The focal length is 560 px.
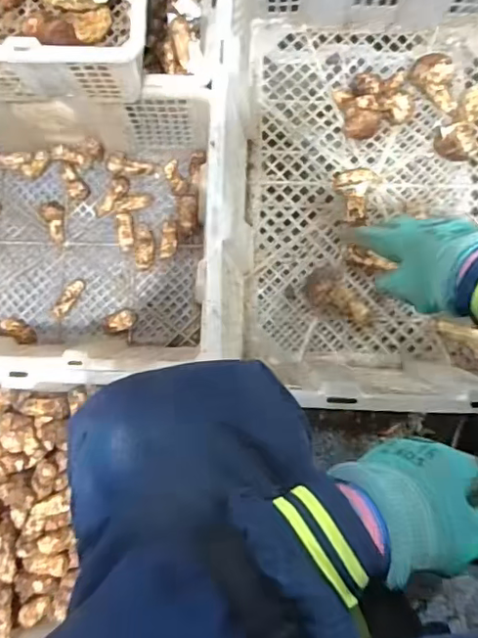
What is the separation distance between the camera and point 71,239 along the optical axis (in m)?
0.816

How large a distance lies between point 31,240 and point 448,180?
579 millimetres

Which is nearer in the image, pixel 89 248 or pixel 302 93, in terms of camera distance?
pixel 302 93

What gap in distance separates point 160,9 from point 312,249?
40.9 cm

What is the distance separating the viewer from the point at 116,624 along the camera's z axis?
1.019ft

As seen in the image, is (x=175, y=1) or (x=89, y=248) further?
(x=89, y=248)

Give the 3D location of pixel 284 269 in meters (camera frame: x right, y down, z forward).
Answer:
(0.053, -0.064, 0.657)

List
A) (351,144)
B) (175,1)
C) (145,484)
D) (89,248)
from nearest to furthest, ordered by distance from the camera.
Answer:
(145,484), (351,144), (175,1), (89,248)

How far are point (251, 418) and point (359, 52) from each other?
0.494 m

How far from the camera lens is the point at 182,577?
320mm

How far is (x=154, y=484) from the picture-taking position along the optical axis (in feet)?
1.186

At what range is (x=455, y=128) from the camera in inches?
24.11

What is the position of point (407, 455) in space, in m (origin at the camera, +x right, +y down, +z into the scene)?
(0.102, 0.079, 0.359)

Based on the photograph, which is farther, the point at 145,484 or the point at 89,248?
the point at 89,248

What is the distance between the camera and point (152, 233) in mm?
814

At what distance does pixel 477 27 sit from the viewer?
2.131 ft

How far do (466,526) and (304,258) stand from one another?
1.214 feet

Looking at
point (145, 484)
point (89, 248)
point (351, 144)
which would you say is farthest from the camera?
point (89, 248)

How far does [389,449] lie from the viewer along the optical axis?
0.373m

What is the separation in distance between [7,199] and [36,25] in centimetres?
29.0

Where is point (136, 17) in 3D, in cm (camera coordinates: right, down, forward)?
(-9.9, -29.3, 50.6)

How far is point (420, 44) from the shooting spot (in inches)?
25.73

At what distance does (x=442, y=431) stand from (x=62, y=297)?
556 millimetres
